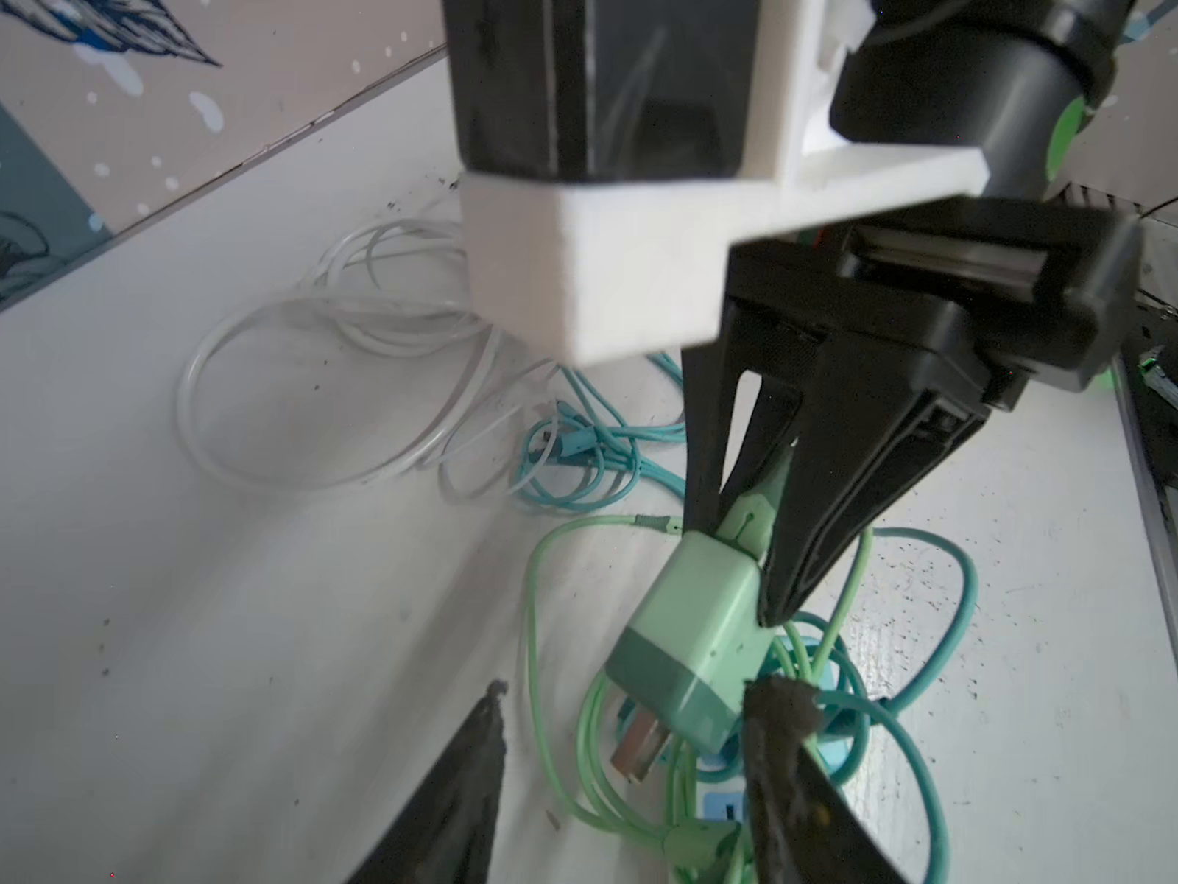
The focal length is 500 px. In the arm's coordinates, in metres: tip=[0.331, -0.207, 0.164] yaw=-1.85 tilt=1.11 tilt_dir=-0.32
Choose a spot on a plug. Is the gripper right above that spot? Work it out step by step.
Plug: at (688, 650)
Where the gripper would land: (587, 783)
Error right in the image ≈ 0.020 m
Error up in the image ≈ 0.017 m
Image right, in the arm's axes = (cos(yaw), sin(yaw)) = (cos(-1.85), sin(-1.85)) = (-0.276, -0.961)
Image up, in the arm's axes = (-sin(yaw), cos(yaw)) = (0.961, -0.276)
Move = error right × image right + error up × image up = 0.020 × (-0.276, -0.961) + 0.017 × (0.961, -0.276) = (0.011, -0.024) m
Goal = tip + move = (0.331, -0.207) + (0.011, -0.024) = (0.342, -0.231) m
Distance to move = √(0.011² + (-0.024)²) = 0.026 m
Lined up (within 0.02 m)? 0.026 ≥ 0.02, so no
